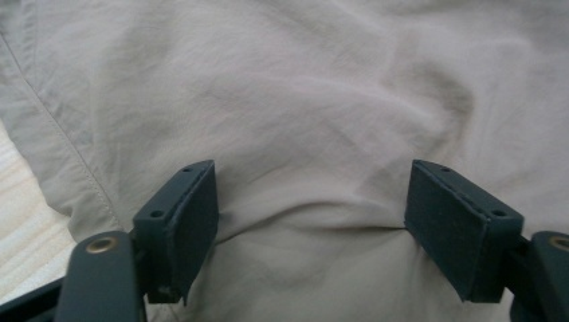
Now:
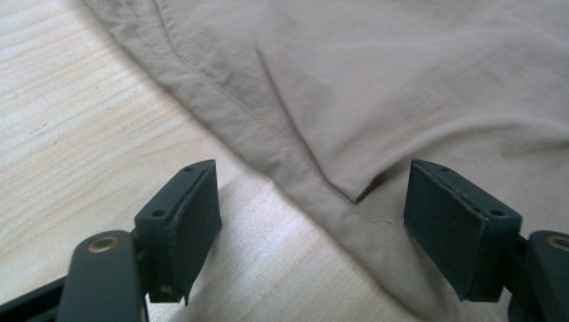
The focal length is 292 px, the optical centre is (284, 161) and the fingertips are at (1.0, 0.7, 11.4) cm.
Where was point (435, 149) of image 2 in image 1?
[348, 117]
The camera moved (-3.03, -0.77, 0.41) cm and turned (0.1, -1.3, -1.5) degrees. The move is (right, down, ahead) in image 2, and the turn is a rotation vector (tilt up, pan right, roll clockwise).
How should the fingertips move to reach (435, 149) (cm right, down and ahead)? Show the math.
Match in image 1: (348, 117)
Lens distortion: small
Without the rotation = (348, 117) rotated by (-0.1, 1.3, 1.5) degrees = (356, 119)
Shift in x = 356 − 435 = -79 px
Pixels from centre = 356 − 284 = 72 px
Depth = (focal length × move right − pixels from centre × move ahead) ÷ shift = (292 × (-3.03) − 72 × 0.41) ÷ (-79) = (-884.76 − 29.52) ÷ (-79) = -914.28 ÷ (-79) = 11.6 cm
Right of the camera = (x − centre x) × depth ÷ focal length = (435 − 284) × 11.6 ÷ 292 = 6.0 cm
Down from the camera = (y − centre y) × depth ÷ focal length = (149 − 161) × 11.6 ÷ 292 = -0.5 cm
From the fingertips = (right, down, depth) − fingertips = (6.0, -0.5, 11.6) − (1.0, 0.7, 11.4) = (5.0, -1.2, 0.2) cm
Between the fingers? no
